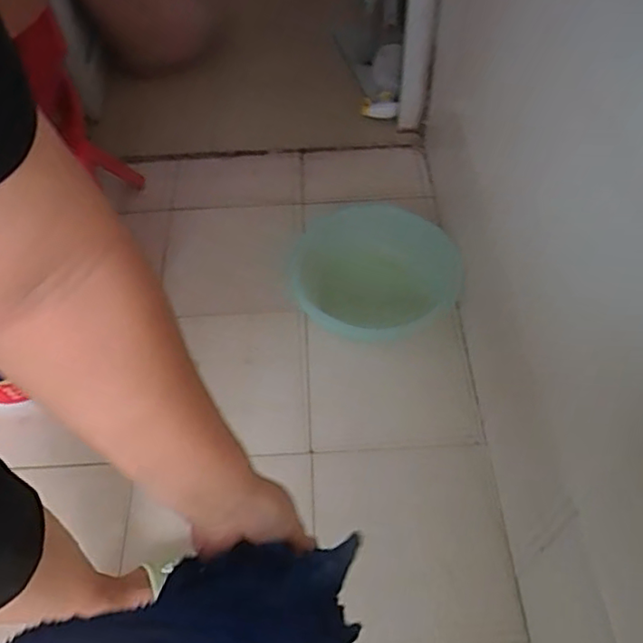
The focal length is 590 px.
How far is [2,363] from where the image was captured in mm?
302

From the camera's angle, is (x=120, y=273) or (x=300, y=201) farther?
(x=300, y=201)

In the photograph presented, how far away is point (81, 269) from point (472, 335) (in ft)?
3.023

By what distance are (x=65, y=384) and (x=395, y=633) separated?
0.733m

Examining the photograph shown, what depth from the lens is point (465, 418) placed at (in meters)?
1.035

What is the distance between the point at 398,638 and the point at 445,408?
0.372 m

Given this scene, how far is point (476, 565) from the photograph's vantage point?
2.937 ft

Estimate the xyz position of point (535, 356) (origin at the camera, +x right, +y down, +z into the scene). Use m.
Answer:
(0.385, 0.063, 1.068)

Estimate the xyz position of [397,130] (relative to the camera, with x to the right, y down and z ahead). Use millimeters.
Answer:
(194, -488, 1520)

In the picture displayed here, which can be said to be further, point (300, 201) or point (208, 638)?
point (300, 201)

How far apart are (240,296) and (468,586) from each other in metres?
0.682

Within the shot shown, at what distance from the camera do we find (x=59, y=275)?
0.927ft

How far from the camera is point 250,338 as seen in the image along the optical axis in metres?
1.177

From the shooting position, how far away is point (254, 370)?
3.731 feet

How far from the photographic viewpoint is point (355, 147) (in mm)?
1502

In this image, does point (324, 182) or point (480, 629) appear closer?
point (480, 629)

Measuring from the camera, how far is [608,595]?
0.830 meters

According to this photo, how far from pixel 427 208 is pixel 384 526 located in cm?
74.9

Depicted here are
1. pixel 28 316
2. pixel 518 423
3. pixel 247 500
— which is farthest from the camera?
pixel 518 423

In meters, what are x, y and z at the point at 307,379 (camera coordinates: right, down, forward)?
(-0.026, 0.106, 1.099)

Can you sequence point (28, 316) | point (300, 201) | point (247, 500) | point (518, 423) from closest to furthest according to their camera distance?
1. point (28, 316)
2. point (247, 500)
3. point (518, 423)
4. point (300, 201)

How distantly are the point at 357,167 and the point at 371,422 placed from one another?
70.6cm

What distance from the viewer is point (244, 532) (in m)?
0.422
